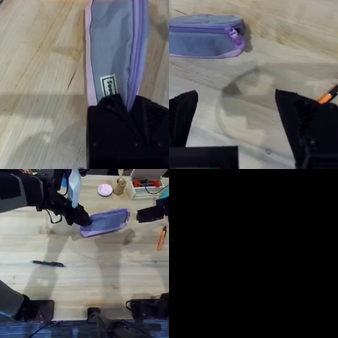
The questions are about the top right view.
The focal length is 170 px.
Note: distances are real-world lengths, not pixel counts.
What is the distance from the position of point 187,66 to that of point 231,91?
111 mm

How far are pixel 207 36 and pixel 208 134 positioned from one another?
21.5cm

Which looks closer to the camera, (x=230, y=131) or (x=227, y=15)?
(x=227, y=15)

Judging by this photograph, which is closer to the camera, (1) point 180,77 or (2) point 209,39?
(2) point 209,39

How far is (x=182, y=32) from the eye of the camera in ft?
0.88

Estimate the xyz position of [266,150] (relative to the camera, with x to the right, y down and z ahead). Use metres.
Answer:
(0.027, 0.141, 0.375)

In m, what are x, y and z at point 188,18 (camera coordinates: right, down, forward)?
(-0.116, -0.118, 0.296)

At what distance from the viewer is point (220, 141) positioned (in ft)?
1.23

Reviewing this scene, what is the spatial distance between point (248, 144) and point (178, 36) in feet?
0.86

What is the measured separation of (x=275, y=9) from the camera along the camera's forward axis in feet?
1.18

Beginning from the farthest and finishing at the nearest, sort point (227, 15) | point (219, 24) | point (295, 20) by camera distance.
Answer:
point (295, 20)
point (227, 15)
point (219, 24)

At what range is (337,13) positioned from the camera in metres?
0.36

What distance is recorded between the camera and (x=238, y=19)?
0.30 m

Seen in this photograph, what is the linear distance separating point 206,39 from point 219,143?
0.744 ft

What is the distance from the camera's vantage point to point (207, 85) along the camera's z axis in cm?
36.6

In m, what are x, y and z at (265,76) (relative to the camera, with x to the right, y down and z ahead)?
(0.025, -0.017, 0.367)

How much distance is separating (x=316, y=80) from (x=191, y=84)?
0.26 metres

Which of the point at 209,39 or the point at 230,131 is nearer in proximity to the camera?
the point at 209,39

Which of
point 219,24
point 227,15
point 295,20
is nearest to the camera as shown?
point 219,24

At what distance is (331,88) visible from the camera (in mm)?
369

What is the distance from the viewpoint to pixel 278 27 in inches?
14.23

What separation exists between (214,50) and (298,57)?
0.17 metres

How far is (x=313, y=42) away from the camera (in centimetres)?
36.4
